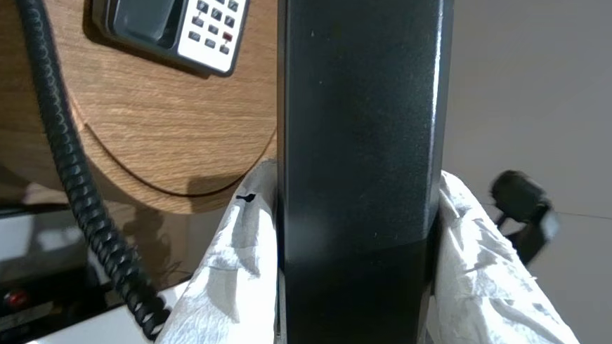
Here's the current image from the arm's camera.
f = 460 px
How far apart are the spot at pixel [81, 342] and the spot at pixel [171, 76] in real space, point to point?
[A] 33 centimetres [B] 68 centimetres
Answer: [A] 33 centimetres
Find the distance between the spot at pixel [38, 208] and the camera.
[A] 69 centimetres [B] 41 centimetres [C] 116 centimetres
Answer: [A] 69 centimetres
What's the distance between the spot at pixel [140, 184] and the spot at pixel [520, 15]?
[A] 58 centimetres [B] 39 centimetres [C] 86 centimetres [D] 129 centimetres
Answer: [C] 86 centimetres
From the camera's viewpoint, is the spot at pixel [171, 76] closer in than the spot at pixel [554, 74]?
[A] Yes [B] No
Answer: [A] Yes
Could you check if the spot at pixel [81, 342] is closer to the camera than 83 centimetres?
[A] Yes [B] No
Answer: [A] Yes
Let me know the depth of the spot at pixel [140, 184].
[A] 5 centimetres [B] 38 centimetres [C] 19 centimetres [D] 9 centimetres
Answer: [B] 38 centimetres
